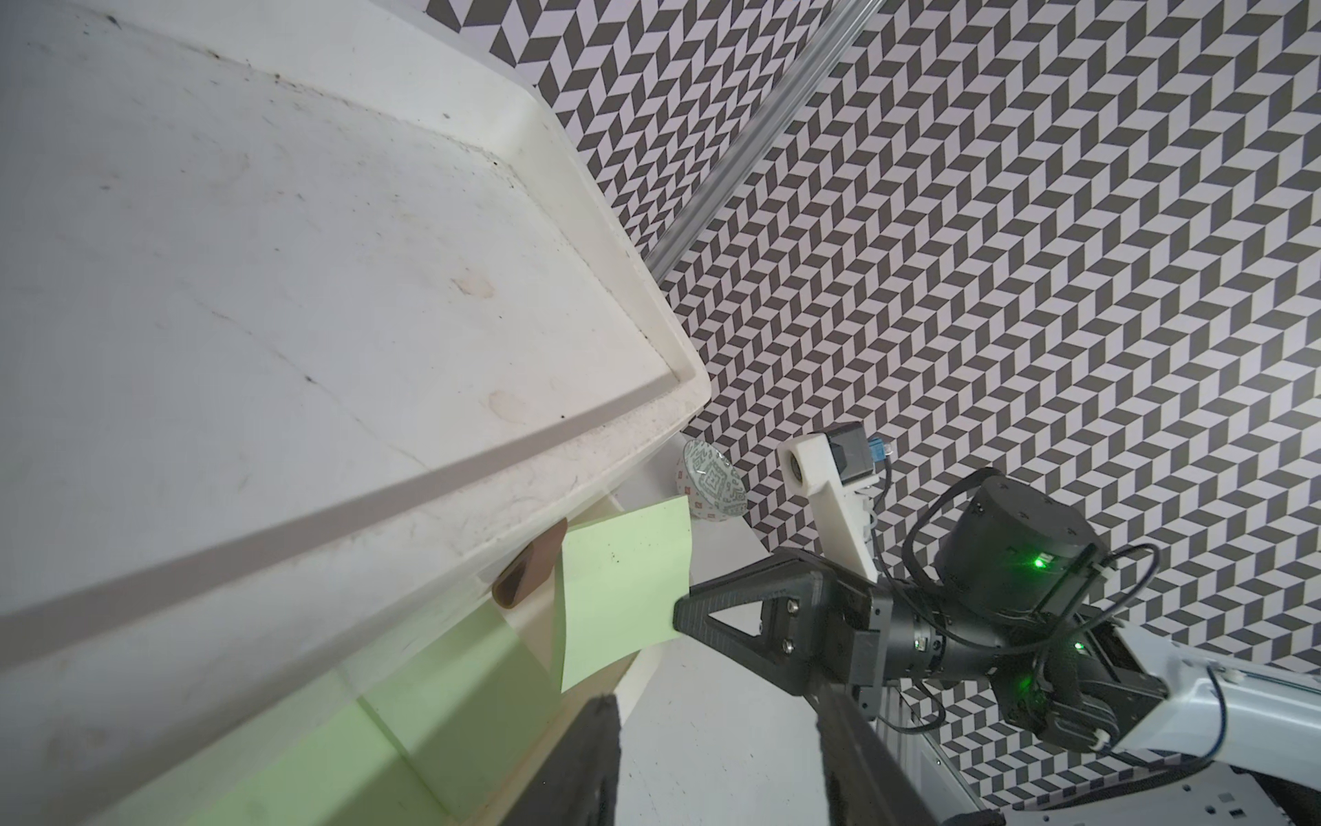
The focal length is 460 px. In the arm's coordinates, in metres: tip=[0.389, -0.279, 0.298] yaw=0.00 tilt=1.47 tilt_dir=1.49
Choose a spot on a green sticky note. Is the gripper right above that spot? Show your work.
Green sticky note: pixel (621, 572)
Where the gripper would land: (597, 774)
Gap right in the picture ≈ 0.020 m
Gap up in the picture ≈ 0.098 m
Picture right, in the arm's axes = (cos(yaw), sin(yaw)) = (cos(0.00), sin(0.00)) = (1.000, 0.000)
Picture up, in the arm's axes = (-sin(yaw), cos(yaw)) = (0.000, 1.000)
Move = gap right × picture right + gap up × picture up = 0.020 × (1.000, 0.000) + 0.098 × (0.000, 1.000) = (0.020, 0.098) m
Goal = tip + move = (0.389, -0.279) + (0.020, 0.098) = (0.409, -0.181) m
Distance to move = √(0.020² + 0.098²) = 0.100 m
Lined up (within 0.02 m)? 0.100 ≥ 0.02, so no
